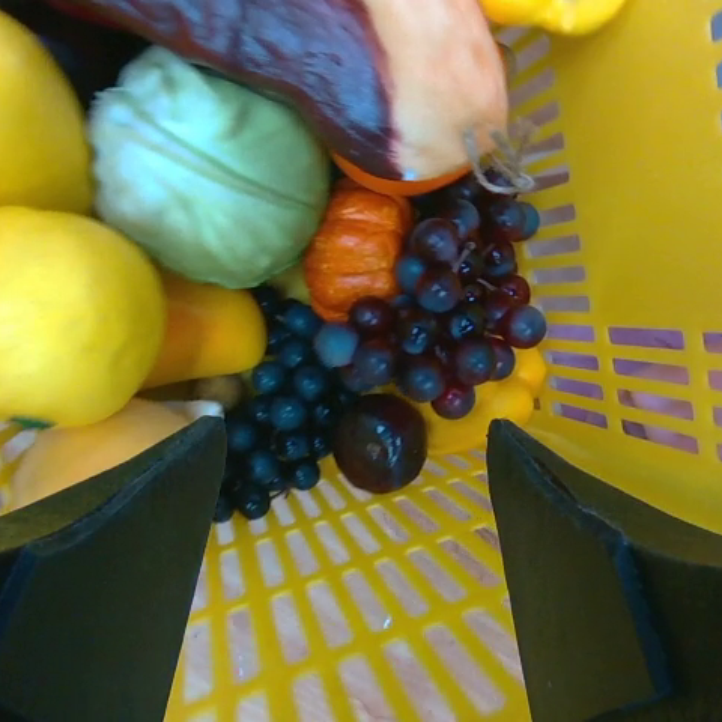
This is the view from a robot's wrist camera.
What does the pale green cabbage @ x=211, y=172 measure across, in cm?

9.3 cm

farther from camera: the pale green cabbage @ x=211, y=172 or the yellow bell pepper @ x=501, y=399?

the yellow bell pepper

